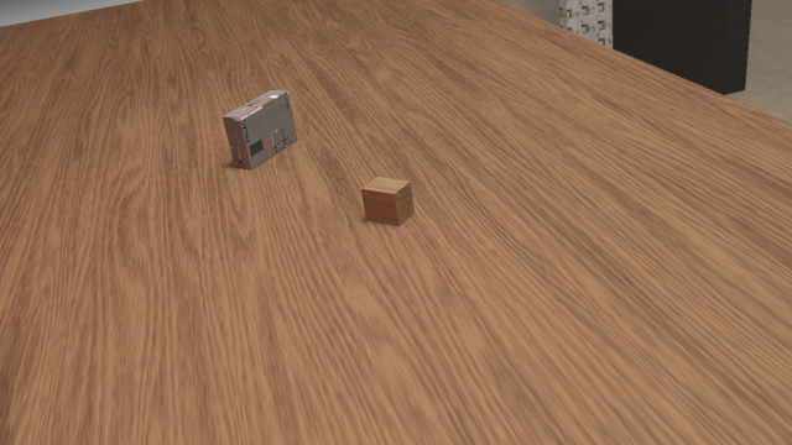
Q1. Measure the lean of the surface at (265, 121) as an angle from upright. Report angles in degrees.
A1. Around 0°.

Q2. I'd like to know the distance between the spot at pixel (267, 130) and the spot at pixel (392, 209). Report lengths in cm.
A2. Around 20.8 cm.

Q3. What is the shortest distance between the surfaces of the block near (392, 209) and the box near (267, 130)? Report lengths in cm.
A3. Around 16.5 cm.

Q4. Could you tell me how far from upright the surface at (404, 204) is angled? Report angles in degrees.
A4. Around 0°.

